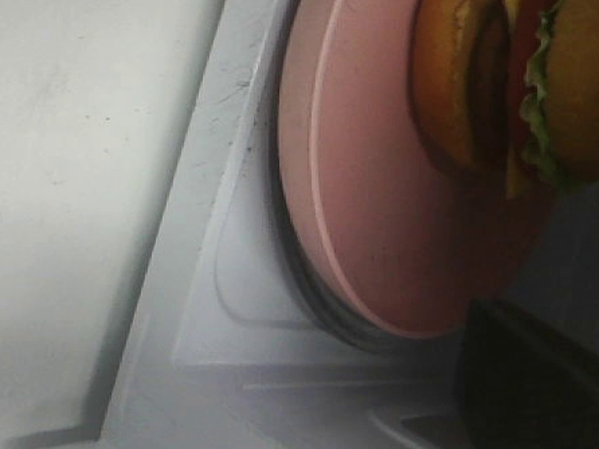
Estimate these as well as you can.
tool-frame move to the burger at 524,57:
right: 5 in / up: 1 in / forward: 5 in
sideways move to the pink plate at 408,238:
right: 4 in
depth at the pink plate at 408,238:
12 in
